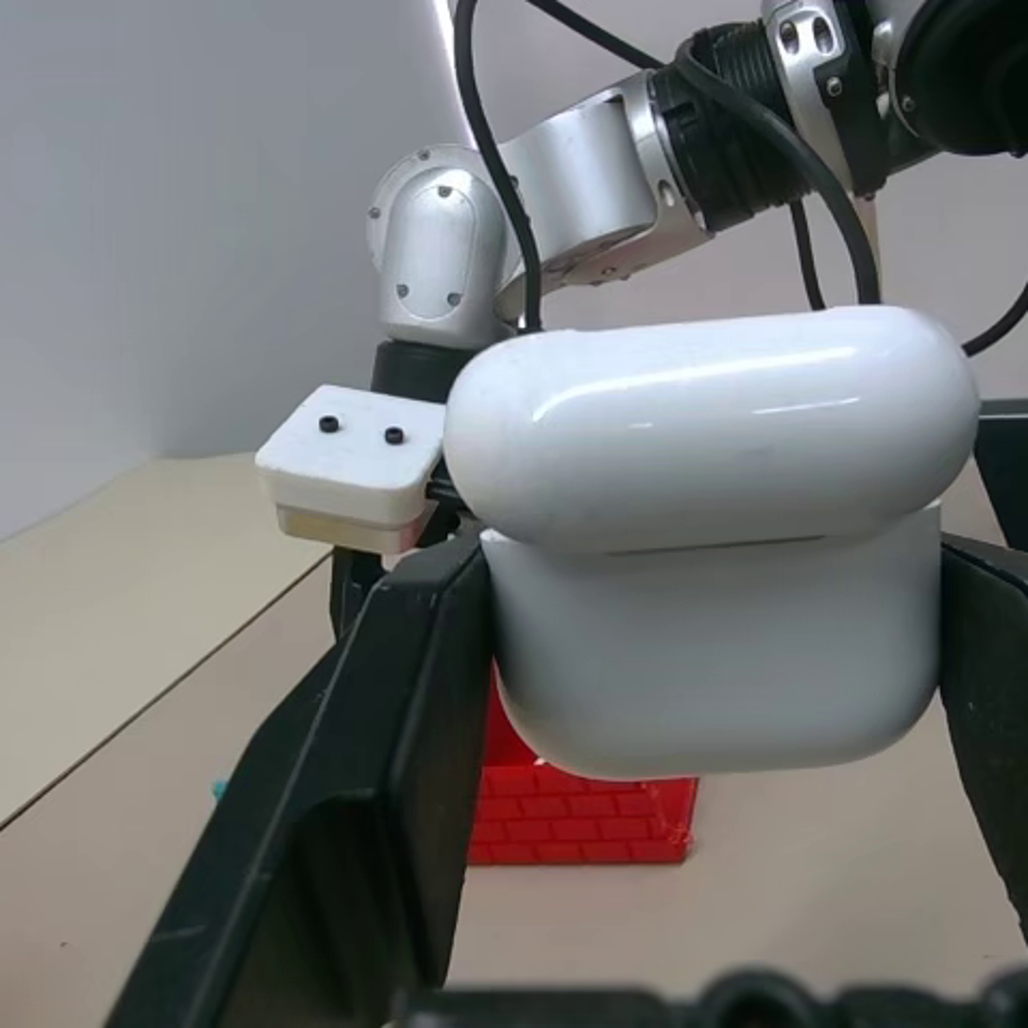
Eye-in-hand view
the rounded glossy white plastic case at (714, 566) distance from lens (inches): 3.4
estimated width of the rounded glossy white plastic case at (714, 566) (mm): 48
